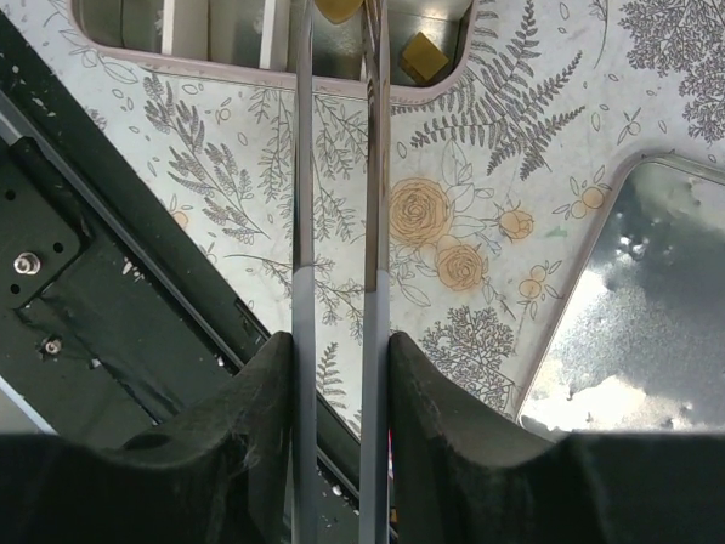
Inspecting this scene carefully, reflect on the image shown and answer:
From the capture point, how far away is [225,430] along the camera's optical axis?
0.255 ft

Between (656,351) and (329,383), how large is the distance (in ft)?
0.643

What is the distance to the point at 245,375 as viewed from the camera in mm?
107

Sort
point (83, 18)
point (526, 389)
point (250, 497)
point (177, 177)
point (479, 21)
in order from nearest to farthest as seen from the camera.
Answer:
point (250, 497) < point (83, 18) < point (479, 21) < point (177, 177) < point (526, 389)

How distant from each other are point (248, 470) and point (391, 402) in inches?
2.03

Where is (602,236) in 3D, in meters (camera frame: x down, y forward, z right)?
(-0.020, 0.302, 0.136)

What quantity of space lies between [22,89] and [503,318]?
0.316 m

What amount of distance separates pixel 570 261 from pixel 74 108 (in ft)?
0.990

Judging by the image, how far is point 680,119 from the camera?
28.7 centimetres

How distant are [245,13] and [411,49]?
94 millimetres

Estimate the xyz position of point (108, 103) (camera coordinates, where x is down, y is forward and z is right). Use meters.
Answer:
(-0.096, 0.294, -0.145)

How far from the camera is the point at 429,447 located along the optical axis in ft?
0.227

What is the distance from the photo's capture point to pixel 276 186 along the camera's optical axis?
30.1cm

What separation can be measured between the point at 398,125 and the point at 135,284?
0.183 m

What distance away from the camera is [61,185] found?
0.303m

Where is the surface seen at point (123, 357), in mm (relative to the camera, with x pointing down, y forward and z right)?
(54, 324, -151)

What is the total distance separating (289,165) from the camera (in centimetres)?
29.8

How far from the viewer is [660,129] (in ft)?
0.947

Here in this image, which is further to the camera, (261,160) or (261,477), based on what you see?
(261,160)

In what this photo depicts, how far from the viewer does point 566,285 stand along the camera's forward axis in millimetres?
308

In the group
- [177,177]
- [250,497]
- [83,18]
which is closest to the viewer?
[250,497]

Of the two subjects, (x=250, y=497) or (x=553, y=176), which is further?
(x=553, y=176)

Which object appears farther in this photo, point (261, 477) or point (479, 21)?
point (479, 21)
